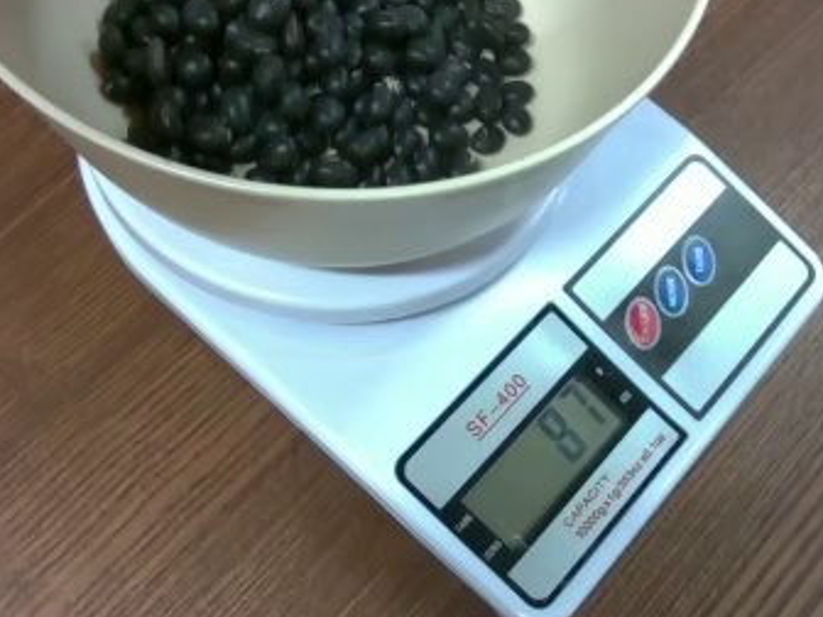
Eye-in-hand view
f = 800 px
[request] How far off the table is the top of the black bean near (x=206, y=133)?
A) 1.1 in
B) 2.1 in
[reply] B
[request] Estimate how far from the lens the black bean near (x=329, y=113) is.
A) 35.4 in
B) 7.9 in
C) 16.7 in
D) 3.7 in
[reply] B
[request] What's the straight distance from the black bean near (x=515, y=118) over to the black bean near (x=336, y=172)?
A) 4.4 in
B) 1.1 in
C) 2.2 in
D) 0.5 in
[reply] C
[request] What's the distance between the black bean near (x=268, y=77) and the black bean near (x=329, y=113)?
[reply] 0.7 in
